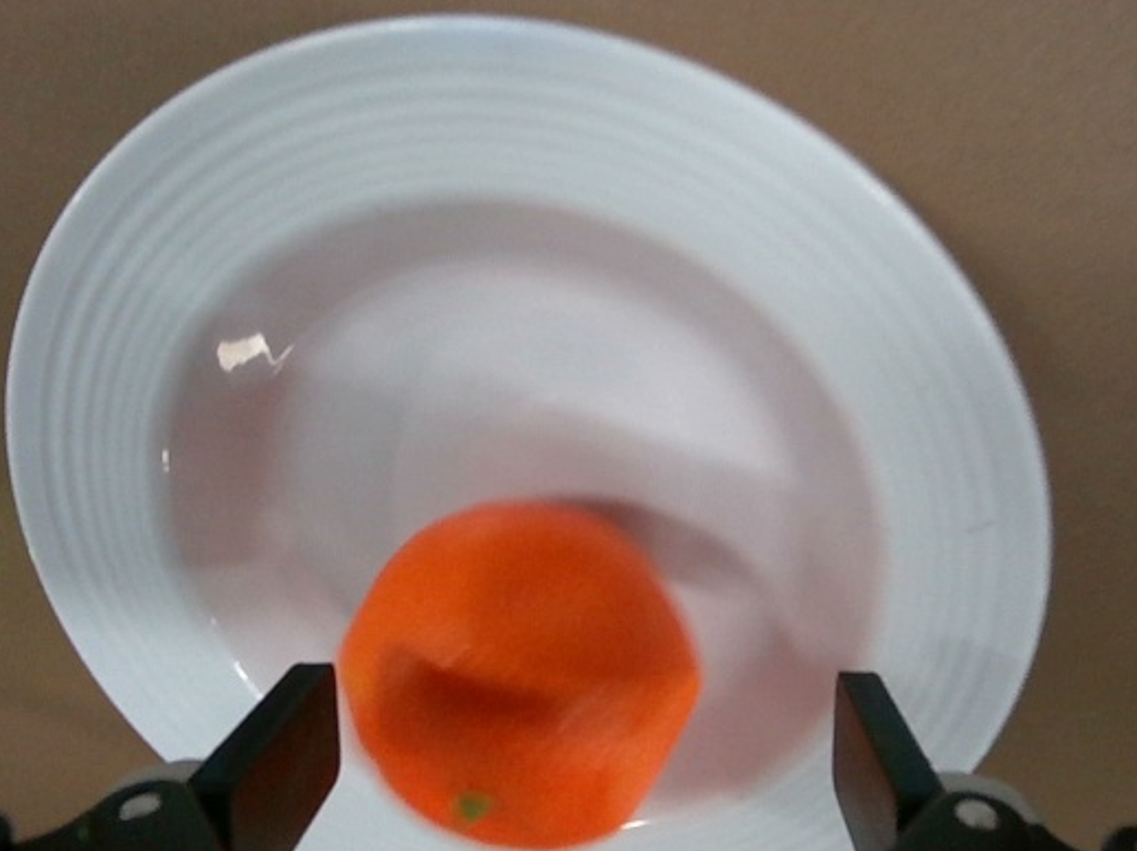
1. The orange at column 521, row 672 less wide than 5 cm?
nope
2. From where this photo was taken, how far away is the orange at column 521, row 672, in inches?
5.9 in
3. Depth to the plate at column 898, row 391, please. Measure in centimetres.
15.5 cm
